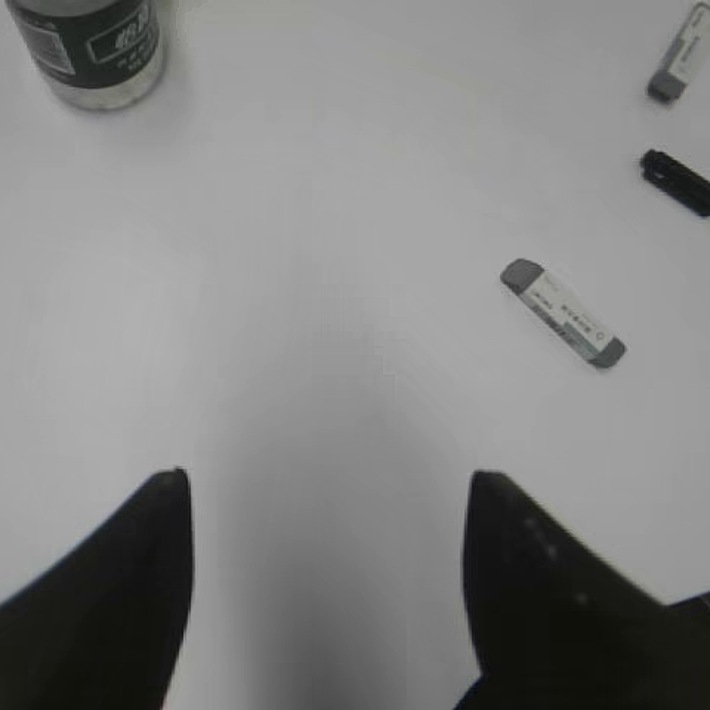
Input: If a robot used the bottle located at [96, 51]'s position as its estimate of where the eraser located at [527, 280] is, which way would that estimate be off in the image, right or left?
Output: left
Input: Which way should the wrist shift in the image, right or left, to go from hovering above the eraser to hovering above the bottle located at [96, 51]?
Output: left
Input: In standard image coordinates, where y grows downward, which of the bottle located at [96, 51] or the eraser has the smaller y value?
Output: the bottle
